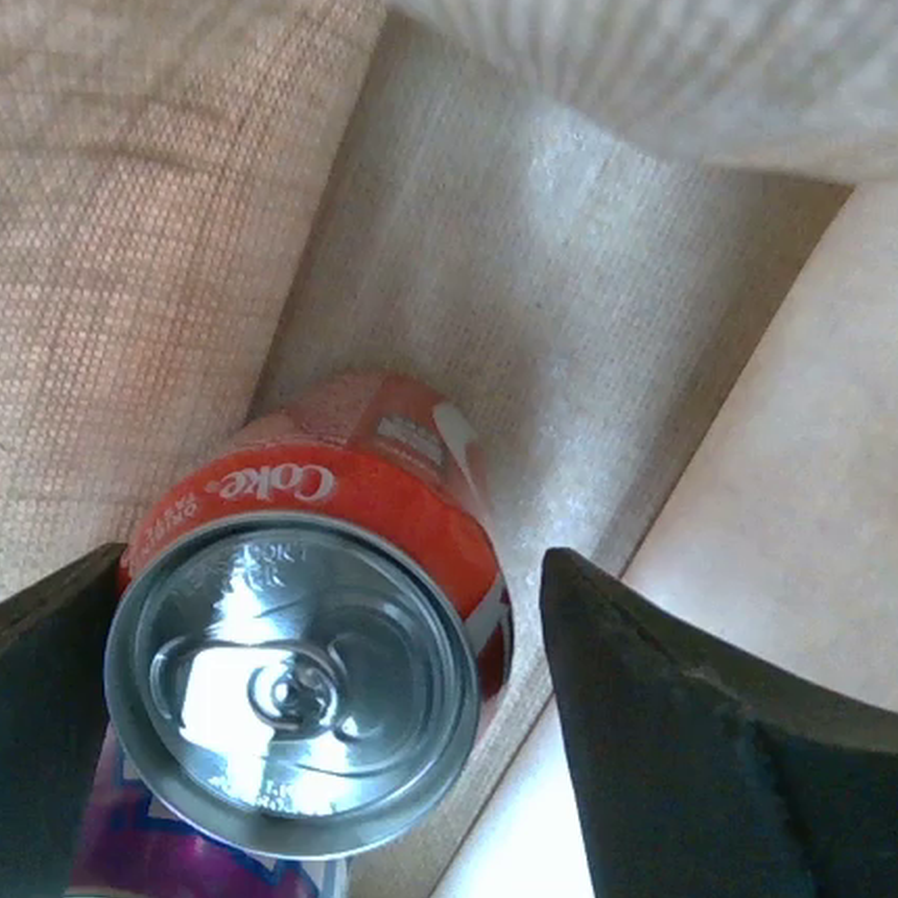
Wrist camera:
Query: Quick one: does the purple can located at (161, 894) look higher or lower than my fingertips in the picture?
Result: lower
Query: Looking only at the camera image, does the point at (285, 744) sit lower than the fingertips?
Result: yes
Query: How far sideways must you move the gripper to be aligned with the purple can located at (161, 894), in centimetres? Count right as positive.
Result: -2.6
